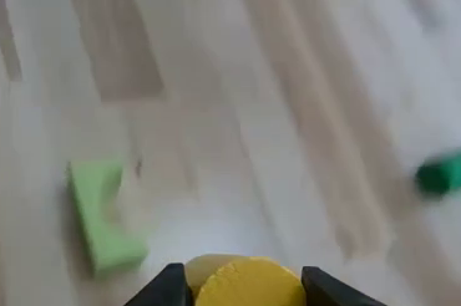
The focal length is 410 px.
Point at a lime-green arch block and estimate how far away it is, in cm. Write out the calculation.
Location: (118, 249)
Edge pixels: (94, 162), (122, 267)
Apparent span = sqrt((122 - 94)**2 + (267 - 162)**2) = 109 px
Physical span ~ 5.9 cm
Depth = focal length * physical span / apparent span = 410 * 5.9 / 109 = 22.2 cm
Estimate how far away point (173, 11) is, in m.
0.306
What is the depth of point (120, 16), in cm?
29.1
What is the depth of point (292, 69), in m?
0.321
